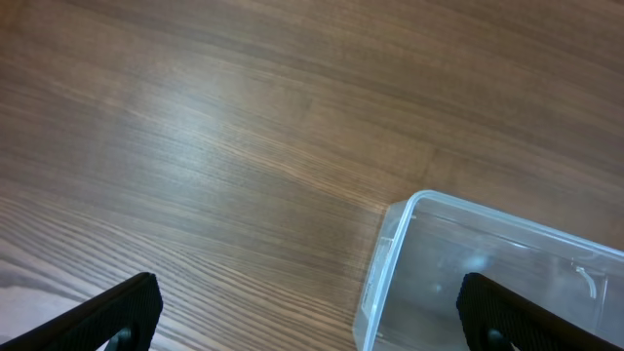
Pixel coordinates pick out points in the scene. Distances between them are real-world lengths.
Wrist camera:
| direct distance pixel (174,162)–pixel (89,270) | 0.151 meters. |
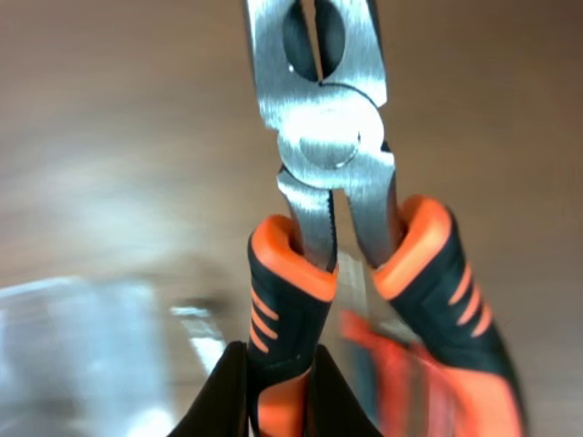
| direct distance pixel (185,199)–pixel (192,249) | 0.045 meters. |
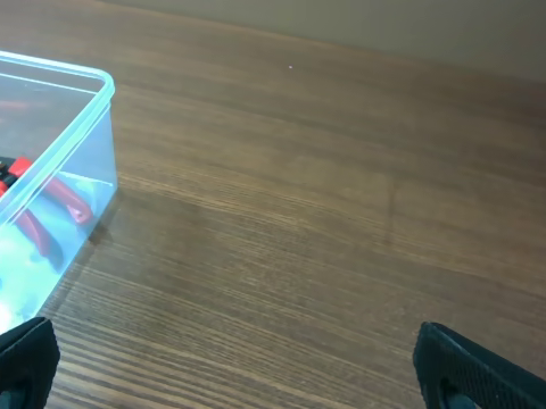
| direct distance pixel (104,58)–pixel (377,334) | 0.435 meters. |
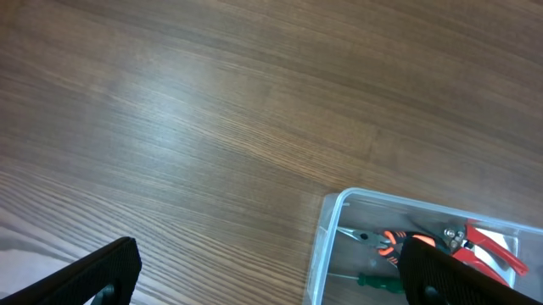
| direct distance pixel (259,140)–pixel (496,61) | 0.379 meters. |
